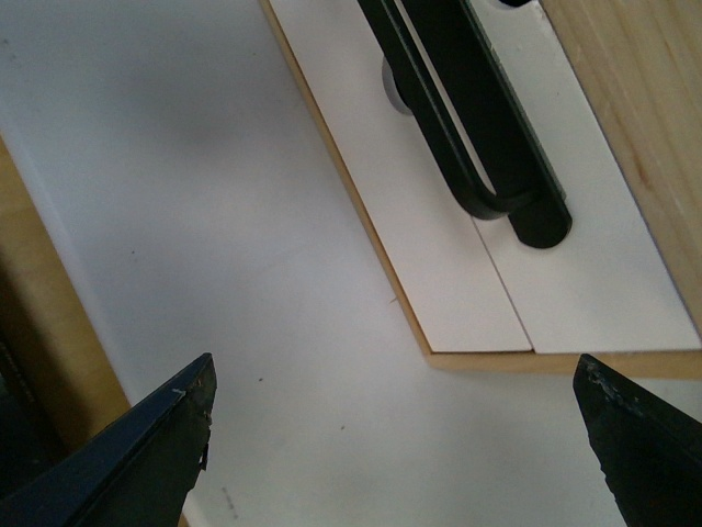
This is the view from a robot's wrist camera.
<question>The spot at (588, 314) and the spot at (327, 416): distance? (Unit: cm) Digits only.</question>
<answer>18.3</answer>
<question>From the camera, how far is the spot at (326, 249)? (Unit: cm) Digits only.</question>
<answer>32.1</answer>
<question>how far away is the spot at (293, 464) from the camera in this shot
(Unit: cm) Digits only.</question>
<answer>28.5</answer>
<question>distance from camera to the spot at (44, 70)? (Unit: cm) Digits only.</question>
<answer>27.7</answer>
